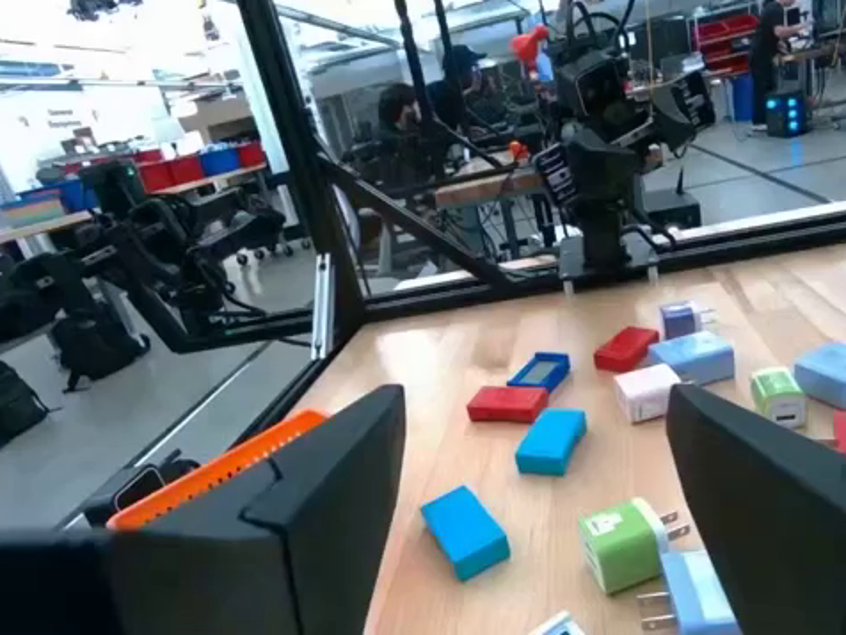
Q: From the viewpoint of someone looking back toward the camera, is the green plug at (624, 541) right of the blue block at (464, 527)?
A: no
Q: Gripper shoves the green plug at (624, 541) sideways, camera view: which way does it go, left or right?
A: right
